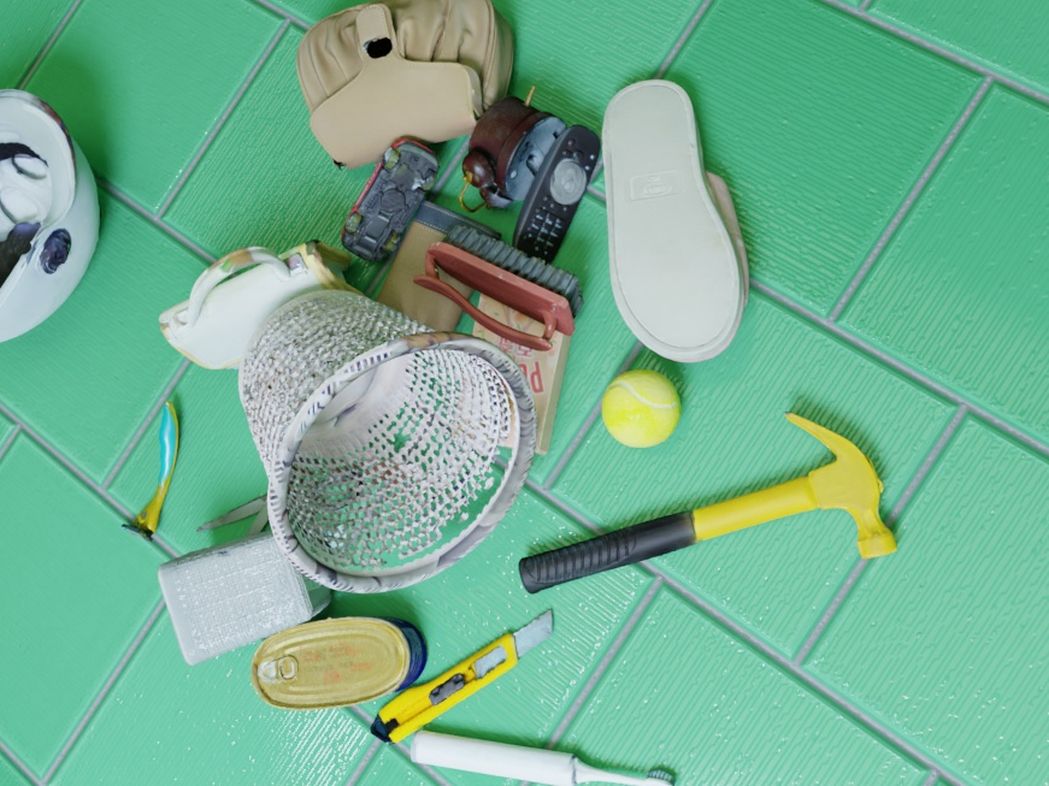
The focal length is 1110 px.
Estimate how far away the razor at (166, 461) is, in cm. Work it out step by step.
Edges: (177, 408), (135, 532)
Actual span parallel to the image plane ≈ 12.5 cm
Span in pixels = √((177 - 135)² + (532 - 408)²) = 131 px
Depth = focal length × actual span / span in pixels = 1110 × 12.5 / 131 = 105.9 cm
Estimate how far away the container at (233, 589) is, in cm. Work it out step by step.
Edges: (179, 647), (329, 591)
Actual span parallel to the image plane ≈ 13.9 cm
Span in pixels = √((329 - 179)² + (647 - 591)²) = 160 px
Depth = focal length × actual span / span in pixels = 1110 × 13.9 / 160 = 96.4 cm
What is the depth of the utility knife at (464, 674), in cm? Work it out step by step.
Edges: (372, 733), (552, 619)
Actual span parallel to the image plane ≈ 18.1 cm
Span in pixels = √((552 - 372)² + (733 - 619)²) = 213 px
Depth = focal length × actual span / span in pixels = 1110 × 18.1 / 213 = 94.3 cm
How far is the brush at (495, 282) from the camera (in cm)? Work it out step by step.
Edges: (426, 253), (575, 324)
Actual span parallel to the image plane ≈ 14.1 cm
Span in pixels = √((575 - 426)² + (324 - 253)²) = 165 px
Depth = focal length × actual span / span in pixels = 1110 × 14.1 / 165 = 94.9 cm
